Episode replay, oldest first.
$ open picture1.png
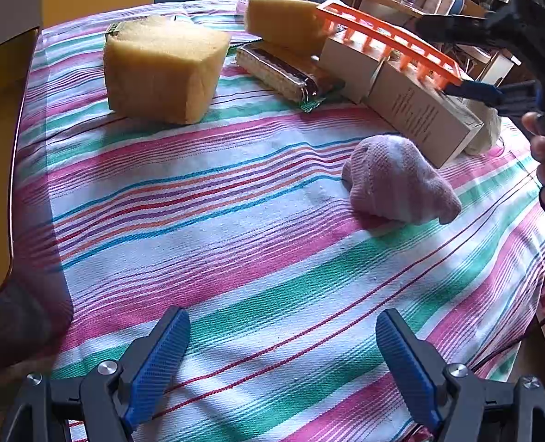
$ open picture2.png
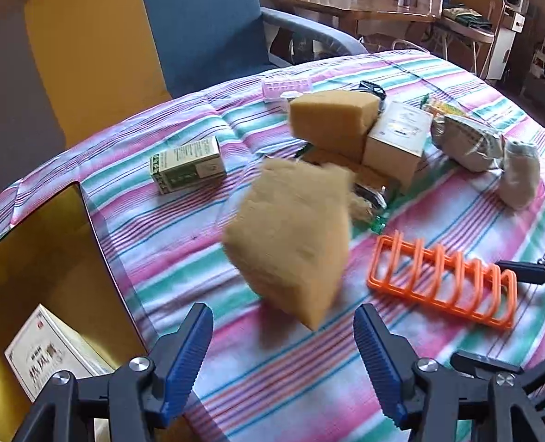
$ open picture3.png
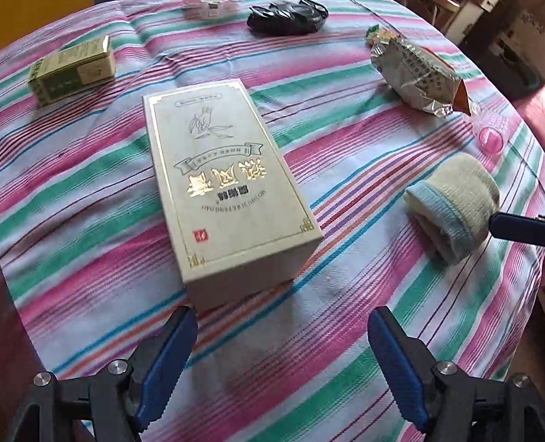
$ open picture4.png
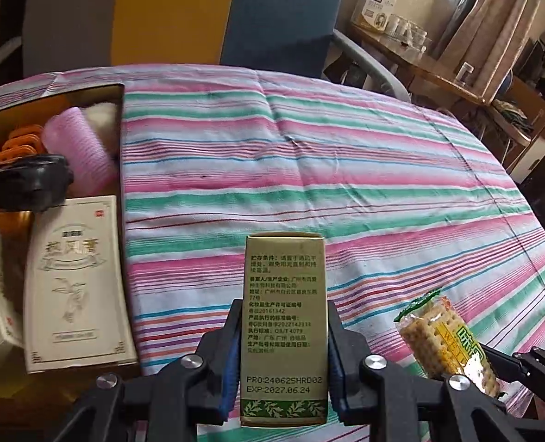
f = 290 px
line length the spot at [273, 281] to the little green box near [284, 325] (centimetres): 1.6
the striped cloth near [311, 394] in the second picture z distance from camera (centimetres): 15.3
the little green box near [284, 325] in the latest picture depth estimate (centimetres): 9.2
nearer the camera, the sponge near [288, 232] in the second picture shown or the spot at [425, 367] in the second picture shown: spot at [425, 367] in the second picture shown
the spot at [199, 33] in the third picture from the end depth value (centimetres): 72.4
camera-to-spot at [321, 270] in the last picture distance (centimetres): 10.1
